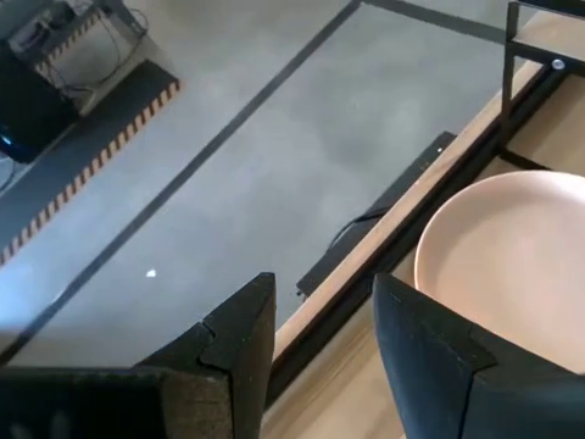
The segment joining the cream-peach plate at x=546, y=268 and the spot at x=256, y=121 has a length of 1.66 meters.
The Euclidean distance from the spot at x=117, y=120 to the spot at x=358, y=367 measures 2.36 meters.
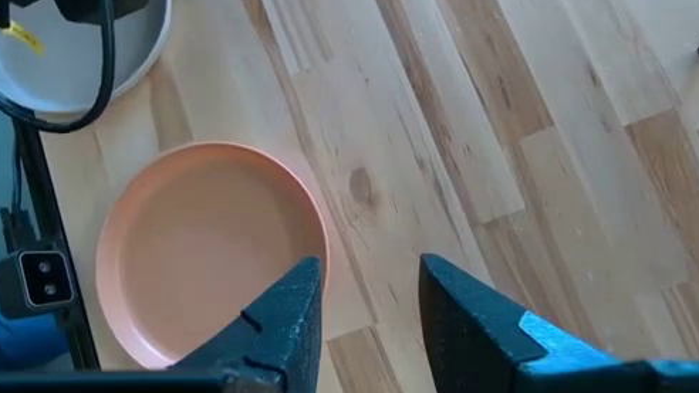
The segment joining the salmon plate at x=213, y=260 and the spot at x=171, y=227 has a length of 0.05 meters.
The Euclidean distance from the spot at x=213, y=213 to the spot at x=416, y=114 measures 0.18 meters.
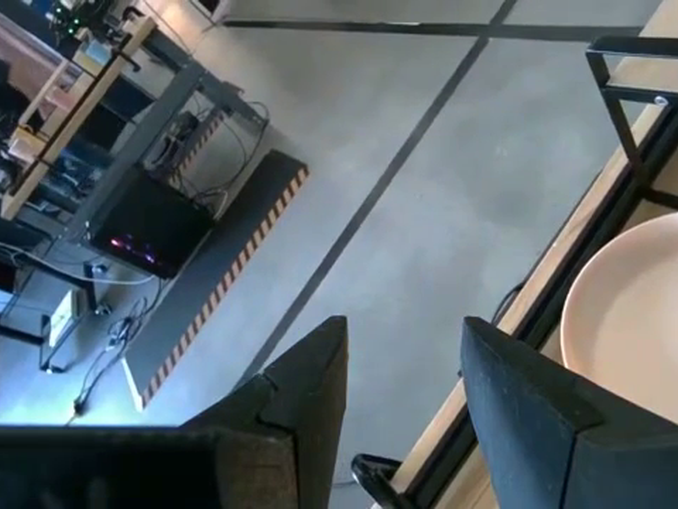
The segment joining the spot at x=301, y=92 and the spot at x=379, y=310 has a length of 1.79 meters.
The Euclidean distance from the spot at x=280, y=300 to the spot at x=163, y=410 measures 0.84 meters.
